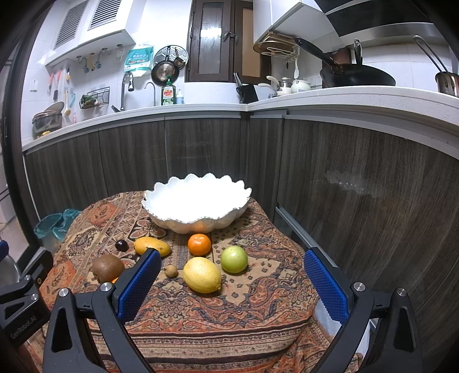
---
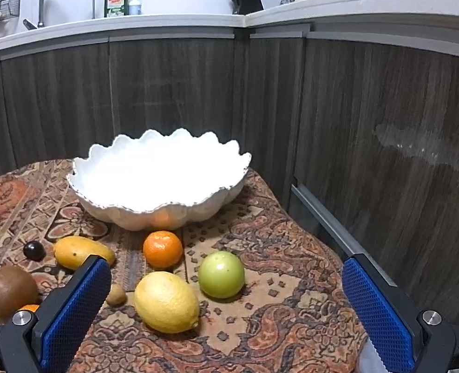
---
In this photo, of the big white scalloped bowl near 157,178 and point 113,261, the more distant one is the big white scalloped bowl near 157,178.
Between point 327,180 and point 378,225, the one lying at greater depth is point 327,180.
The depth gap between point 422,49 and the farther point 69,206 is 16.5 centimeters.
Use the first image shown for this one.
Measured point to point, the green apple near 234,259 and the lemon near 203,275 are 6.4 centimeters apart.
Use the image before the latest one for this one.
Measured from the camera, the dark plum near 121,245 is 31.2 centimeters away.
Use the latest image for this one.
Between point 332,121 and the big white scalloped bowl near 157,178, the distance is 32.6 centimeters.
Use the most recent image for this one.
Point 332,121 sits 46.9 centimeters from the camera.
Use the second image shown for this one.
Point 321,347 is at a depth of 22.2 centimeters.
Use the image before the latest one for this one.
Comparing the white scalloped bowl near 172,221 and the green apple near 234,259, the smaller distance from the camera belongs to the green apple.
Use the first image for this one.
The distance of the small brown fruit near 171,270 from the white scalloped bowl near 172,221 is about 9.8 centimeters.
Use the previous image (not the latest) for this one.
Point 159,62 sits 102.4 centimeters from the camera.
